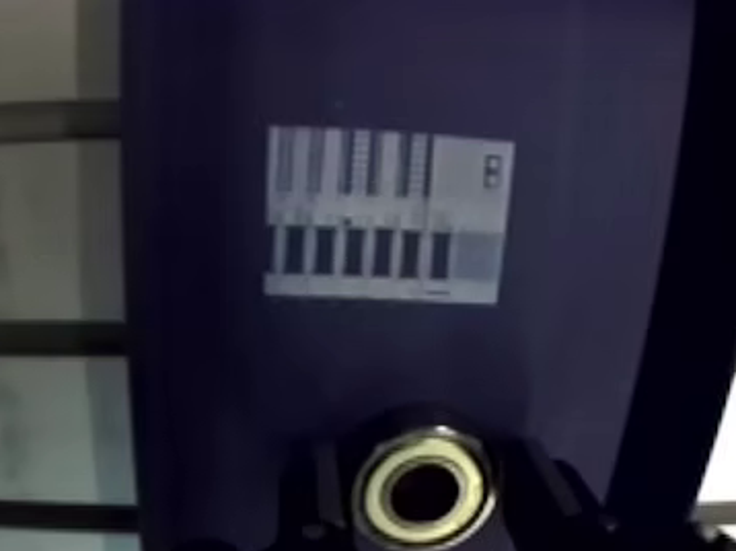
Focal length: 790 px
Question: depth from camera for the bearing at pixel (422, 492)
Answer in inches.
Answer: 7.2 in

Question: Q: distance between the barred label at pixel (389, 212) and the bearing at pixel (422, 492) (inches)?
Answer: 2.6 in

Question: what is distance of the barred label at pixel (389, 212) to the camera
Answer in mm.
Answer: 158 mm

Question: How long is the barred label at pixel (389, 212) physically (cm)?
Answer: 5.0 cm

